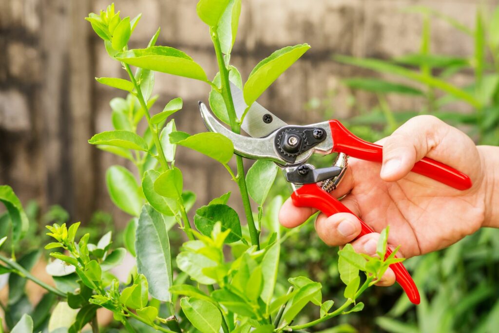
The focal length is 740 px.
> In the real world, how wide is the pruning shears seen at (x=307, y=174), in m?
Somewhere near 0.071 m.
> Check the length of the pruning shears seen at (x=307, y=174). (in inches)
Around 8.4 in long.
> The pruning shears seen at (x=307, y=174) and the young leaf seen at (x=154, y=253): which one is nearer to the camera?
The young leaf is nearer the lens.
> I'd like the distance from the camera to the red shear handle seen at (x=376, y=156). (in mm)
Somewhere near 582 mm.
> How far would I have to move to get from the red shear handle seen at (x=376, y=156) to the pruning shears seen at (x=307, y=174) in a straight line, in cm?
My estimate is 6.3 cm.
